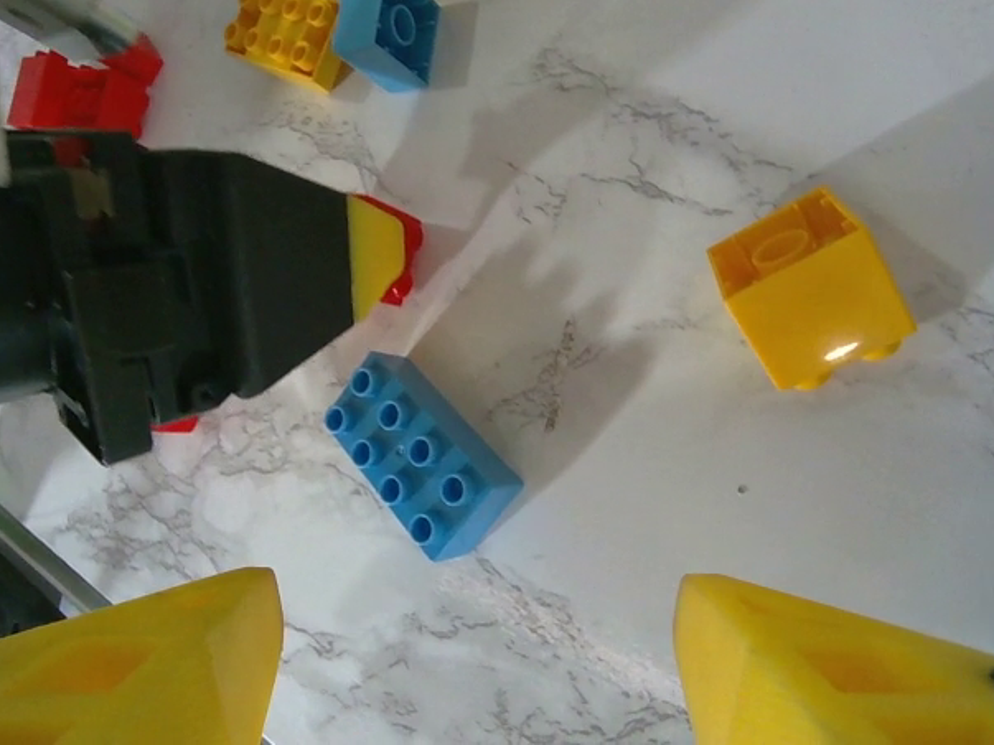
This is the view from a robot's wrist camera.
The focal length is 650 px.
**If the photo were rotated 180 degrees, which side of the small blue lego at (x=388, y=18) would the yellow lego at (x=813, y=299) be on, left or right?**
left

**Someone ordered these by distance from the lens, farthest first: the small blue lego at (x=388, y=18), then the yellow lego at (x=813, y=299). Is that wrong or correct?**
correct

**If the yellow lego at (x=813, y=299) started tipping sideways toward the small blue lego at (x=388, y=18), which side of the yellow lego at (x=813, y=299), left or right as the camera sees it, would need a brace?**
left

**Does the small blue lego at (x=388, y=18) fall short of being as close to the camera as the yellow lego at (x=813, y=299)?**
yes

